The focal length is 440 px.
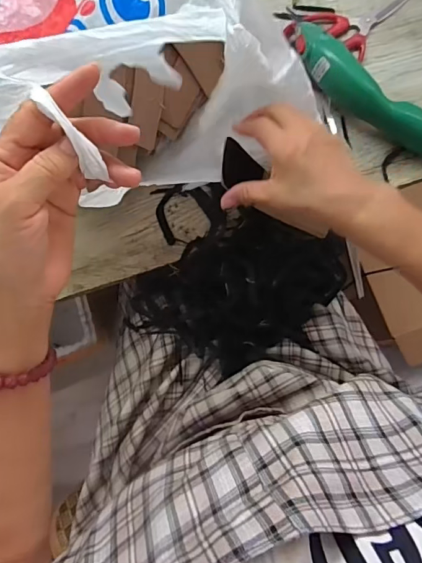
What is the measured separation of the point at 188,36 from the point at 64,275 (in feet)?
0.647

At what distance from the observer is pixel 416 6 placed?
1.852 feet

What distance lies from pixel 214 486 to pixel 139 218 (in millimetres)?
317

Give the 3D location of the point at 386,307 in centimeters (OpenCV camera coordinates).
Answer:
(36.3, 4.9, 94.8)

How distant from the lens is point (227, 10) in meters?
0.344

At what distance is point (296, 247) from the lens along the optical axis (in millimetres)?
475

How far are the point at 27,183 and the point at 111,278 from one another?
0.828ft

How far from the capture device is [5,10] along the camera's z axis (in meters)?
0.367

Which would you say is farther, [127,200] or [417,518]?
[127,200]

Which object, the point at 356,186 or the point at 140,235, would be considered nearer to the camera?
the point at 356,186

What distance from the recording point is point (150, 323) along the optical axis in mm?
493

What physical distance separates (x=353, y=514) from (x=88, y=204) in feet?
0.905

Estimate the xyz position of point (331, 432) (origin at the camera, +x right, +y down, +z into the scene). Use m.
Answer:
(0.068, 0.085, 0.265)

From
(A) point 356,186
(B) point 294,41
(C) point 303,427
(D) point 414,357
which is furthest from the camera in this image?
(D) point 414,357

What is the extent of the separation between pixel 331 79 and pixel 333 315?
269 mm

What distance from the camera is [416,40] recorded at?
558mm

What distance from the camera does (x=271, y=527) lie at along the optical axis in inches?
8.30

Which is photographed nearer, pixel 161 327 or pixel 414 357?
pixel 161 327

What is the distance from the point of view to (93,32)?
308mm

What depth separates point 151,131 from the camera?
466 mm

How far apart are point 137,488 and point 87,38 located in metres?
0.312

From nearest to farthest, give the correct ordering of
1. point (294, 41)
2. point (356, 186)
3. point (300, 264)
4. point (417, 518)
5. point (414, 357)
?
1. point (417, 518)
2. point (356, 186)
3. point (300, 264)
4. point (294, 41)
5. point (414, 357)

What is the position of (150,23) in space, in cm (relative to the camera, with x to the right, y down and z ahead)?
(-4.5, -19.1, 31.1)
